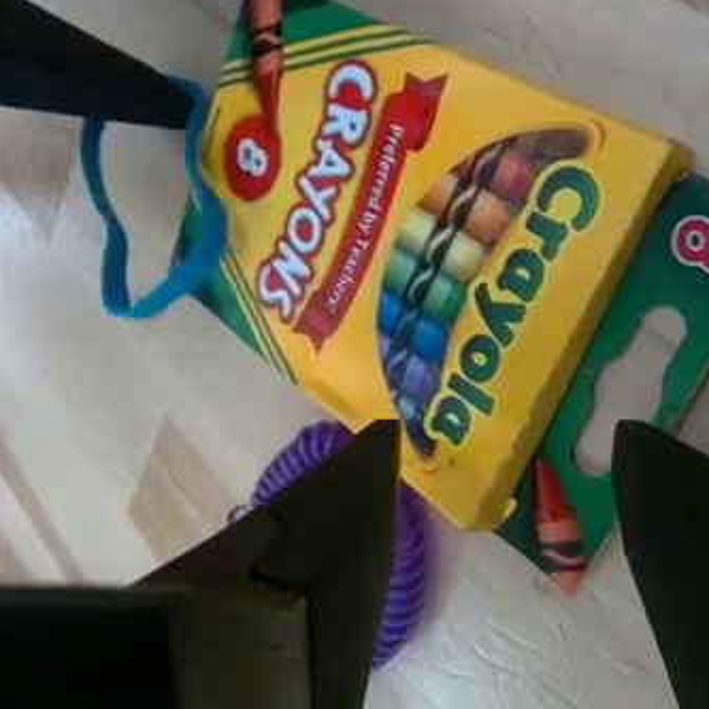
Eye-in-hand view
**Question:** If you want to line up with the crayon box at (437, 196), is it a left or a right move?
**Answer:** left

**Question:** Measure how far the crayon box sits above or below the gripper's centerline in the wrist view. Give it in cm.
**Answer:** 3.5 cm up

**Question:** how far do the fingers have to go forward to get to the crayon box
Give it in cm.
**Answer:** 2.4 cm

